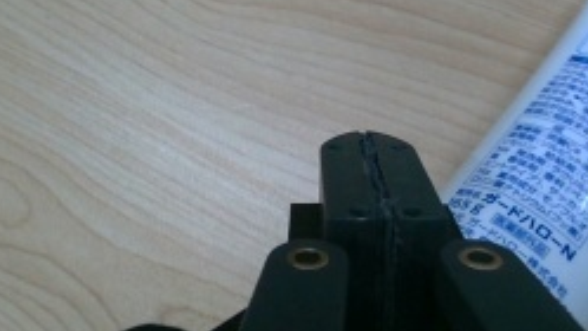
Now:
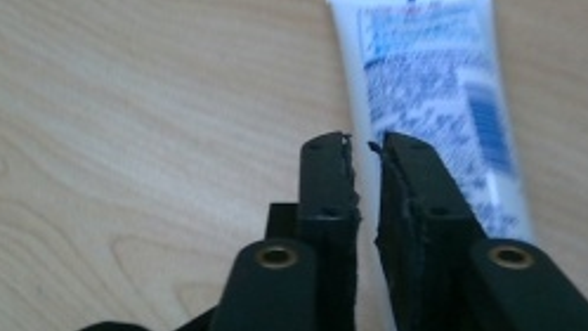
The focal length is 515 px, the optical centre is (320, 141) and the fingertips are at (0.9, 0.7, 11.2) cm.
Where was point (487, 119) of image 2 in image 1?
out of view
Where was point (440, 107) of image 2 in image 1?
out of view
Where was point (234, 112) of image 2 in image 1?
[306, 148]
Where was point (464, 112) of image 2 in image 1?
out of view
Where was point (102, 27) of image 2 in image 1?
[141, 34]
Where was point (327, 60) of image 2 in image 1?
[419, 83]
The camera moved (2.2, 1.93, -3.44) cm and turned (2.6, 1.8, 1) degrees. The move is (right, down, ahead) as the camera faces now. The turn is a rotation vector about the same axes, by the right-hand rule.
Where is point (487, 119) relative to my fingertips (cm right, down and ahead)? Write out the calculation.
In image 1: out of view, so can't triangulate
Depth by eye ≈ 14.3 cm
Right of the camera = (x - centre x) × depth / focal length = (487 - 320) × 14.3 / 515 = 4.6 cm
Down from the camera = (y - centre y) × depth / focal length = (119 - 141) × 14.3 / 515 = -0.6 cm
Offset = (right, down, depth) - fingertips = (4.6, -0.6, 14.3) - (0.9, 0.7, 11.2) = (3.7, -1.3, 3.1) cm
Is that point where the fingertips would close? no
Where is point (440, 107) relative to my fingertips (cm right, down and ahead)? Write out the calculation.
In image 1: out of view, so can't triangulate
Depth by eye ≈ 14.5 cm
Right of the camera = (x - centre x) × depth / focal length = (440 - 320) × 14.5 / 515 = 3.4 cm
Down from the camera = (y - centre y) × depth / focal length = (107 - 141) × 14.5 / 515 = -1.0 cm
Offset = (right, down, depth) - fingertips = (3.4, -1.0, 14.5) - (0.9, 0.7, 11.2) = (2.5, -1.7, 3.3) cm
Is that point where the fingertips would close? no
